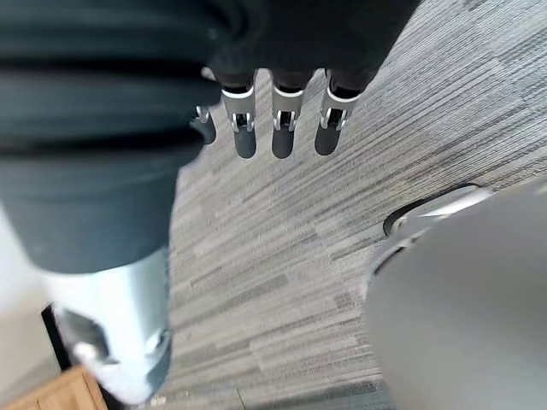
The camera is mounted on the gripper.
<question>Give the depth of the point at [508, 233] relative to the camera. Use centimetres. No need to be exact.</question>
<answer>11</answer>
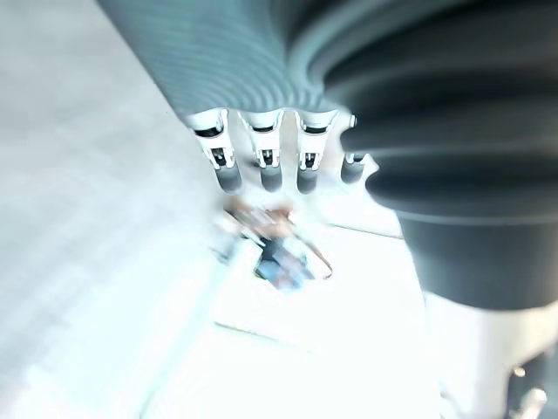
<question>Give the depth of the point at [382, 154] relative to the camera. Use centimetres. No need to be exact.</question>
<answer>8</answer>
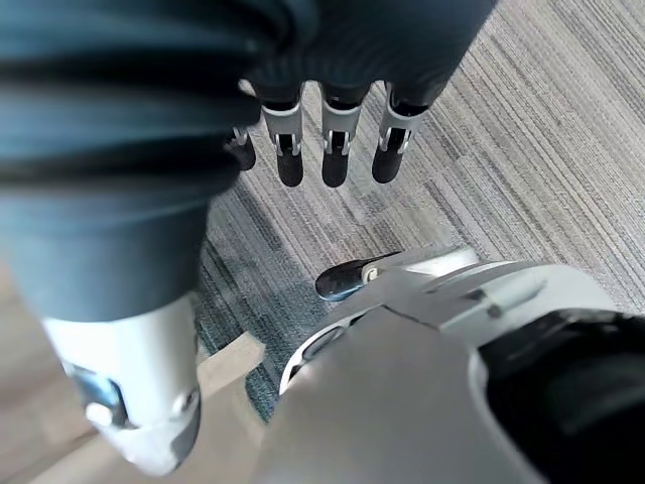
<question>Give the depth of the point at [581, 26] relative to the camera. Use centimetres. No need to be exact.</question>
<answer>51</answer>
